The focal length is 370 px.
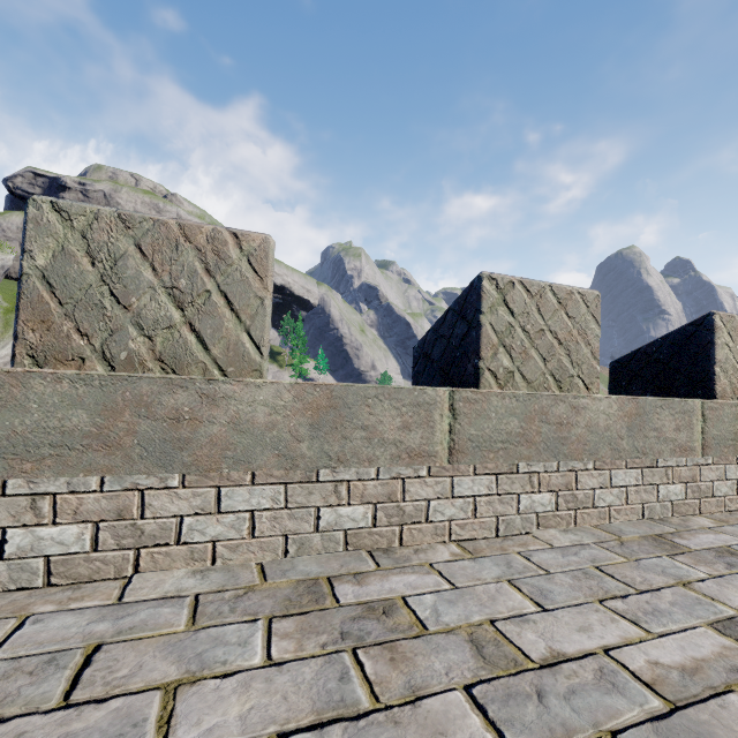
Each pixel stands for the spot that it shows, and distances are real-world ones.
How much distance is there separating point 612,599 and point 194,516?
7.40 feet

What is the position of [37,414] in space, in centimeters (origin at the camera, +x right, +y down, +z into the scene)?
(-162, 22, 181)

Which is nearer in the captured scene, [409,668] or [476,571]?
[409,668]

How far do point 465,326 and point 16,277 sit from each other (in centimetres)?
7910

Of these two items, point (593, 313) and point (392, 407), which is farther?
point (593, 313)

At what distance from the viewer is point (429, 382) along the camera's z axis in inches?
147

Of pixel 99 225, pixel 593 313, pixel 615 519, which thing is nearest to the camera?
pixel 99 225

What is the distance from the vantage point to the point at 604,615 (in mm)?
1757

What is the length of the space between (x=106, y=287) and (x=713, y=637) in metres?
3.53

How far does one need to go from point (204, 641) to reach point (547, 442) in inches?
98.3

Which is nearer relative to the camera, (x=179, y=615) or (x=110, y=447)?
(x=179, y=615)

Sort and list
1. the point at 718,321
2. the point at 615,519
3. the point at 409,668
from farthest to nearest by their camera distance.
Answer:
the point at 718,321 → the point at 615,519 → the point at 409,668

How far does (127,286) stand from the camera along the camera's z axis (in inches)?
86.4

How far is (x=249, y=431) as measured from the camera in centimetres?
213

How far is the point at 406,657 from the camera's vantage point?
143cm

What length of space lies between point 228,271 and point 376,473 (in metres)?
1.61

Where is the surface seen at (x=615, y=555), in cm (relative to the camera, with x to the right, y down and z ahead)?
(160, 121, 240)

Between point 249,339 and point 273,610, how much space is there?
5.00 ft

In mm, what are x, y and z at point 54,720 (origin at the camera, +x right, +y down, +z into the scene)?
(-938, 1048, 1102)

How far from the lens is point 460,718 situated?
1.17 metres

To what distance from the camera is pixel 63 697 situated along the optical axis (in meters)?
1.21

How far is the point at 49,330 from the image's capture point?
2.06 m

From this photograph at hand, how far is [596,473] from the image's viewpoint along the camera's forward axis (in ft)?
9.84
